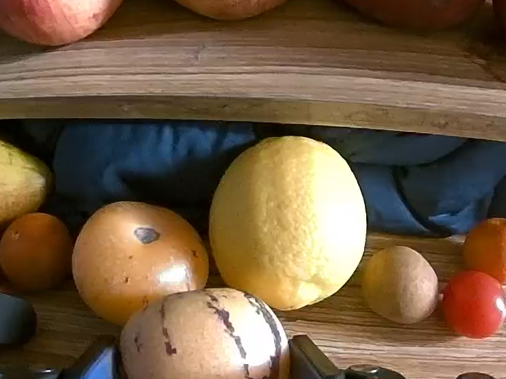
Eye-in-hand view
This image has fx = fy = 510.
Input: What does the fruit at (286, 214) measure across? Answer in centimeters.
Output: It measures about 5.5 centimeters.
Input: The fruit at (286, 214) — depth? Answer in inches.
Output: 6.5 inches from the camera.
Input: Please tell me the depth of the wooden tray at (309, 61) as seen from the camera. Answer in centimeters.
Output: Somewhere near 17.8 centimeters.
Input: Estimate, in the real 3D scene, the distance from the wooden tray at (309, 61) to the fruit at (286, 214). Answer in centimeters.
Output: approx 6.0 centimeters
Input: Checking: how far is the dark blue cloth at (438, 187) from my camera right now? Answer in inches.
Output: About 7.5 inches.
